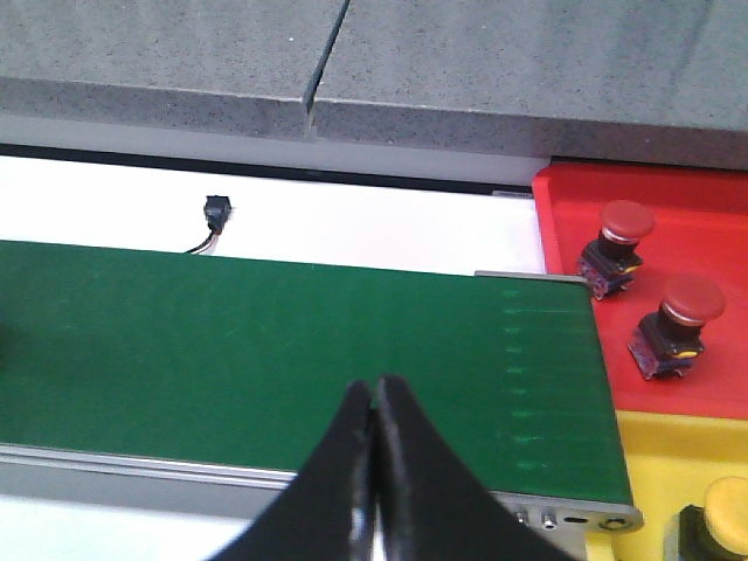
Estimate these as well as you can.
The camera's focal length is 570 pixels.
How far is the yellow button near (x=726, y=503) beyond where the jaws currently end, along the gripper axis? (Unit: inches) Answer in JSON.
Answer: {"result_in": 5.0}
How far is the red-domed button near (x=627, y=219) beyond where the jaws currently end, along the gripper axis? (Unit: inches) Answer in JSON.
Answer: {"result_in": 12.2}
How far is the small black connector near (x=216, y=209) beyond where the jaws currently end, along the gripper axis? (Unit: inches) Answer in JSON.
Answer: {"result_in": 16.0}
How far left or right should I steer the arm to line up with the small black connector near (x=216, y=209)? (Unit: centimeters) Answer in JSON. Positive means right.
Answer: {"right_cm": -14.5}
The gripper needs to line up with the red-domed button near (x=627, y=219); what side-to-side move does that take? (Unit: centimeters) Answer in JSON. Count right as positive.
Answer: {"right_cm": 18.1}
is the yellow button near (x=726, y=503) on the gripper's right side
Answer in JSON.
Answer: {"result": true}
